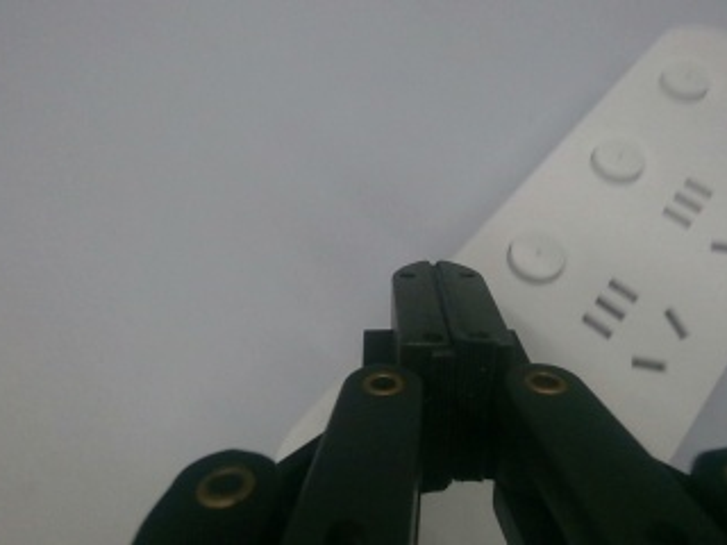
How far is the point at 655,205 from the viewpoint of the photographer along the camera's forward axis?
0.437ft

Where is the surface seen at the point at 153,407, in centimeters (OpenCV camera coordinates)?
(-6.2, 4.0, 14.6)

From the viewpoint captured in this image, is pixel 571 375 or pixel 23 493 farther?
pixel 23 493

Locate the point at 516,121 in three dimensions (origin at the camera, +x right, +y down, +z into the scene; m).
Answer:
(0.060, -0.059, 0.191)

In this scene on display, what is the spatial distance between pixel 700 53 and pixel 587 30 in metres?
0.07

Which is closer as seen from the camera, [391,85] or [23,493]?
[23,493]

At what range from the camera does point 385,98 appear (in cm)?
20.0

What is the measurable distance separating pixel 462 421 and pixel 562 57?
18.8cm

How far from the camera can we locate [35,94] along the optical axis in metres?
0.21

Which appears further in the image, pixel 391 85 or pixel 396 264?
pixel 391 85

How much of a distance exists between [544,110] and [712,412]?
0.12 meters

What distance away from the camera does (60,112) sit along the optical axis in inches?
8.09

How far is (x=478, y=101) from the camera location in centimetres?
19.7

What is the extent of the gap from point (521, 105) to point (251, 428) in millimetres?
156

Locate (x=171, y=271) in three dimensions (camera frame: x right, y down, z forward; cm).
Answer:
(-6.4, 0.0, 16.8)

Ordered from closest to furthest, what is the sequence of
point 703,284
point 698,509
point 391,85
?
1. point 698,509
2. point 703,284
3. point 391,85

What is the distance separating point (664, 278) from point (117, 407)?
0.512 ft

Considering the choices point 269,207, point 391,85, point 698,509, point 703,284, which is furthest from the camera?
point 391,85

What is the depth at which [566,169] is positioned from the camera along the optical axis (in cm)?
14.0

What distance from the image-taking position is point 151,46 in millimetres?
222

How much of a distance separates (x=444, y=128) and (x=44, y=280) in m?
0.15

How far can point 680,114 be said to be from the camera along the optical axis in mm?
148

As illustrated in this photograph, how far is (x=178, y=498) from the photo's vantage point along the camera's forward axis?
0.05 m
